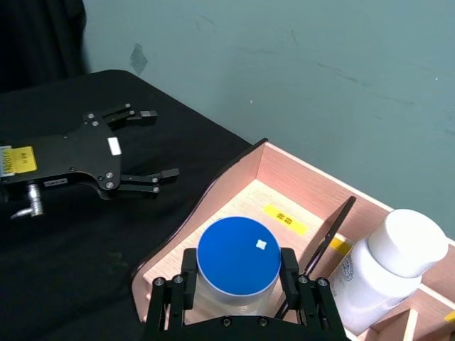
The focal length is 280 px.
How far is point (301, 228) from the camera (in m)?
0.293
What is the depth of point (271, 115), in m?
0.492
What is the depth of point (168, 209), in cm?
39.7
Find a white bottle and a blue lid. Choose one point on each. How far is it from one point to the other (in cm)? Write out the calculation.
White bottle: pixel (381, 271), depth: about 17.2 cm
Blue lid: pixel (239, 261), depth: about 15.6 cm
Gap in the image plane: about 9.0 cm
Depth gap = 17.2 - 15.6 = 1.6 cm
Straight-line distance = sqrt(gap in the image plane^2 + depth gap^2) = sqrt(9.0^2 + 1.6^2) = 9.1 cm
